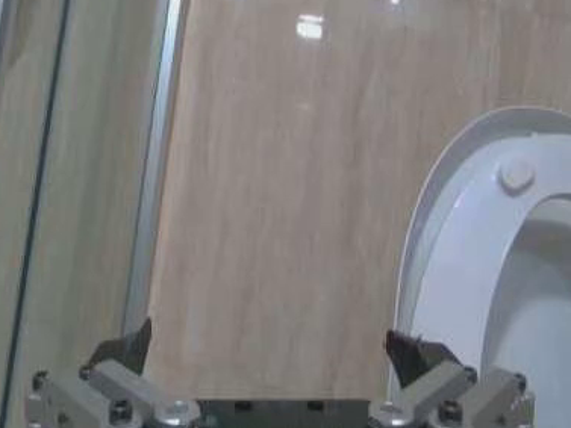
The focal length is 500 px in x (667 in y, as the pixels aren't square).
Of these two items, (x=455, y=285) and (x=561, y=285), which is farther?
(x=561, y=285)

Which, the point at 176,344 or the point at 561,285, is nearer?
the point at 561,285

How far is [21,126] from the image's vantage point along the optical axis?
481 millimetres

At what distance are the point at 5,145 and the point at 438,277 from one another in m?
0.473

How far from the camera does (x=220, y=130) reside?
0.917 meters

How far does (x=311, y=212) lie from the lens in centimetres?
90.4

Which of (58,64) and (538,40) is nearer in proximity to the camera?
(58,64)

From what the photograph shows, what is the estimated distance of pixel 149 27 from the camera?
2.837ft

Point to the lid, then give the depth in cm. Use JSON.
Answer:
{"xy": [444, 214], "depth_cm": 60.9}

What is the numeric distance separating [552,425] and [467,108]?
0.457 m

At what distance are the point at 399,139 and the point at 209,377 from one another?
18.52 inches

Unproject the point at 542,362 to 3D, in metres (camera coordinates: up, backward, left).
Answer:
(-0.139, -0.647, -0.320)

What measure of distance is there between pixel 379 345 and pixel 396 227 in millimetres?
160

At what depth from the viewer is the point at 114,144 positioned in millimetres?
744

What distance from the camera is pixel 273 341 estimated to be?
0.874 metres

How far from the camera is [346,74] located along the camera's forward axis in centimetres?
93.6

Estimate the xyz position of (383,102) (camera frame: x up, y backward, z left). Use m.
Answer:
(0.158, -0.932, -0.179)

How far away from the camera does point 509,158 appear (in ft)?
2.005
